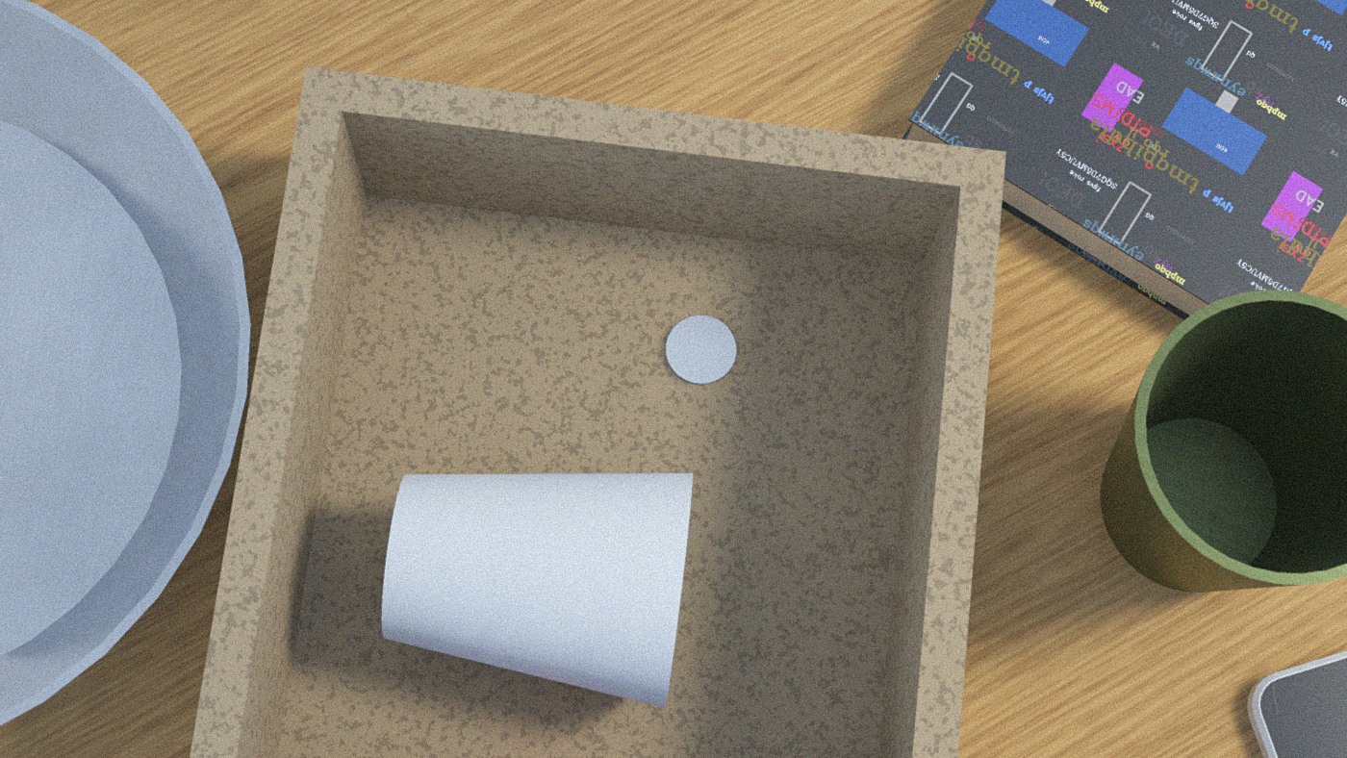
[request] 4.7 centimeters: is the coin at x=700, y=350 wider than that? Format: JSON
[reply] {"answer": false}
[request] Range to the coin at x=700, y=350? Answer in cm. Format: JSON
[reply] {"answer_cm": 67.0}
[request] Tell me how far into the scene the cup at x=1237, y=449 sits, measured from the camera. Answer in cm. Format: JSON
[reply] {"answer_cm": 67.0}
